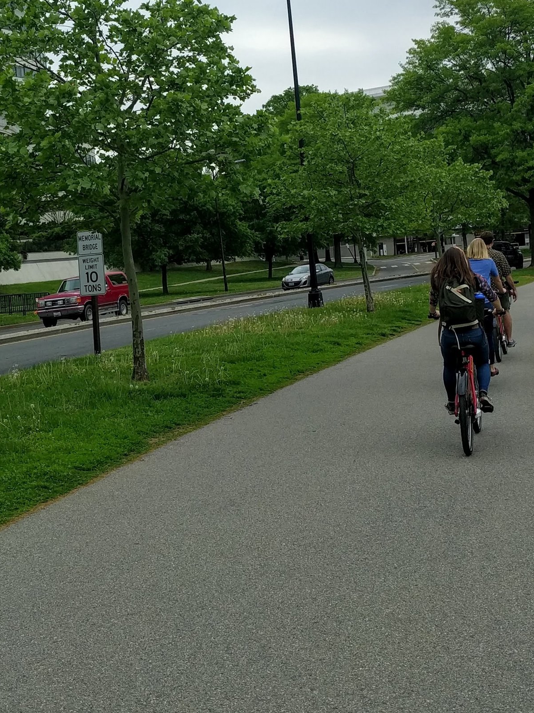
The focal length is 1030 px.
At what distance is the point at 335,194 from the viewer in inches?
1054

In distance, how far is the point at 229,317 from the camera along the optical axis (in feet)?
106

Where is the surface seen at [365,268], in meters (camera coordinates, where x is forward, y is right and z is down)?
(29.28, 2.79, -2.51)

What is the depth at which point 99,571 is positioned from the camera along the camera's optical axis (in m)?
6.17

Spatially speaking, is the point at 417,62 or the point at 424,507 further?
the point at 417,62

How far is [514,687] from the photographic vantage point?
4245 mm

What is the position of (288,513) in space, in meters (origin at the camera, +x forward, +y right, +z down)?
(7.31, 0.14, 1.09)

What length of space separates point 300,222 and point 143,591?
22990mm

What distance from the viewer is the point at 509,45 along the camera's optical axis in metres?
49.6

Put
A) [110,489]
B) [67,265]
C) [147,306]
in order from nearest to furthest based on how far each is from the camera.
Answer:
[110,489] → [147,306] → [67,265]

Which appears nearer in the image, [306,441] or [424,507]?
[424,507]

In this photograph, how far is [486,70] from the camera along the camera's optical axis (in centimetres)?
5108

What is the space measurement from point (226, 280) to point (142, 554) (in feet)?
158

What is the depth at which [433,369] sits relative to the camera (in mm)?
15660

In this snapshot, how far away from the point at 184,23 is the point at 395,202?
14.0 m

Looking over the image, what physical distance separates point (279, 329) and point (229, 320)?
5961 mm

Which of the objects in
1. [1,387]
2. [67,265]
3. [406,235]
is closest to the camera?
[1,387]

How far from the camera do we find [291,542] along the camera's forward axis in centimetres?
653

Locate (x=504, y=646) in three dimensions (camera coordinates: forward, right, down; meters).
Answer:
(4.69, 1.03, 1.25)

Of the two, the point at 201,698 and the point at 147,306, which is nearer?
the point at 201,698

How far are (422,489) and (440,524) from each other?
3.38 feet

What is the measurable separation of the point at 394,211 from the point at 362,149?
1.86 meters

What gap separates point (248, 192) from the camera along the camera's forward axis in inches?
572
